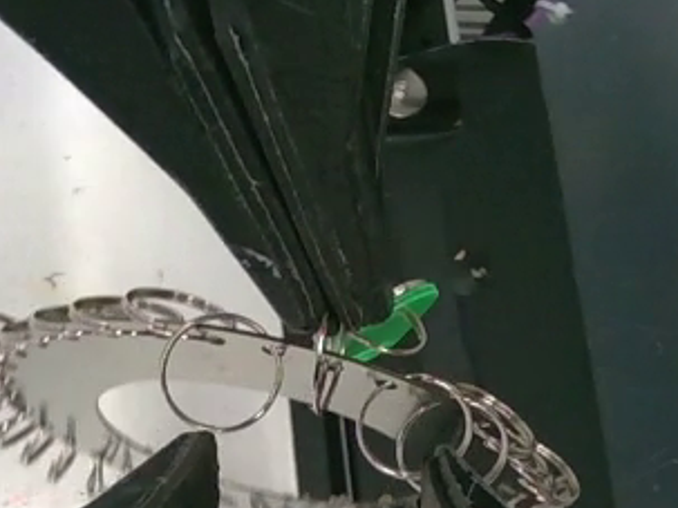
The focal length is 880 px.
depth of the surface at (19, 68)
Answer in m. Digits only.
0.445
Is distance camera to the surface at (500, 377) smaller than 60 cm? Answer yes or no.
yes
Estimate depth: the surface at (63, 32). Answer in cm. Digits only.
10.4
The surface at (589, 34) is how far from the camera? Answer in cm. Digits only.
53.0
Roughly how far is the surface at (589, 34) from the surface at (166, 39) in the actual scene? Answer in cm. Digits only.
46.5
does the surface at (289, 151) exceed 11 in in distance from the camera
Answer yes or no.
no
